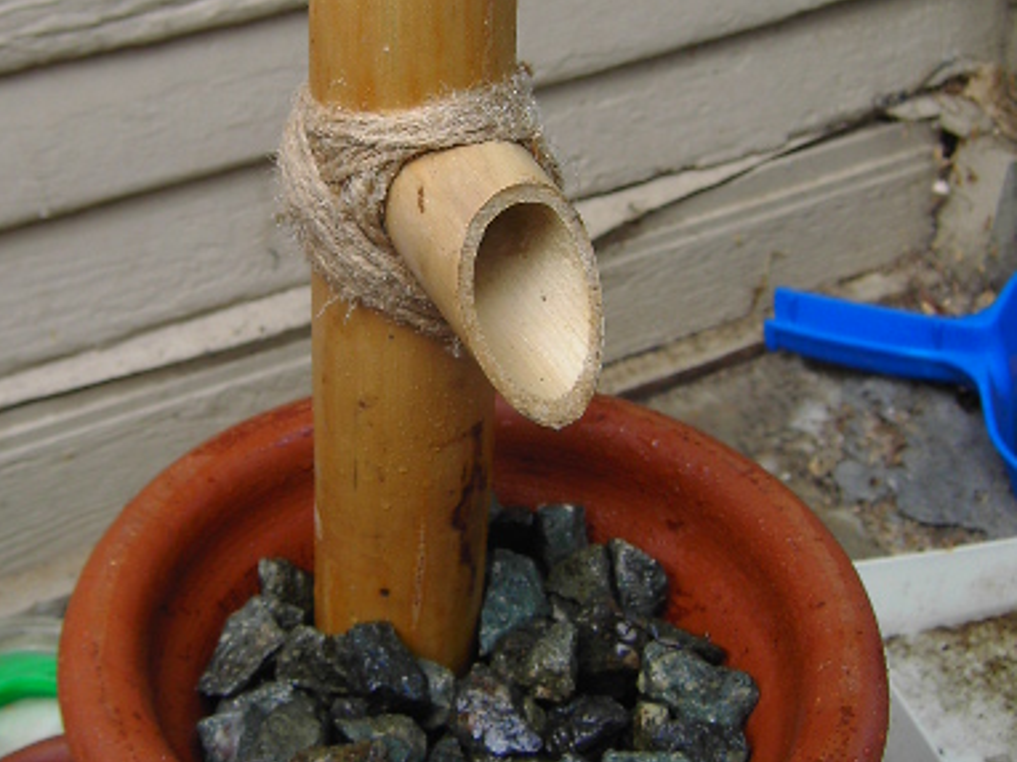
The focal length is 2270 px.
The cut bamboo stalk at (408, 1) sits sixty-two centimetres from the camera.
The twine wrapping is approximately eight centimetres in width.
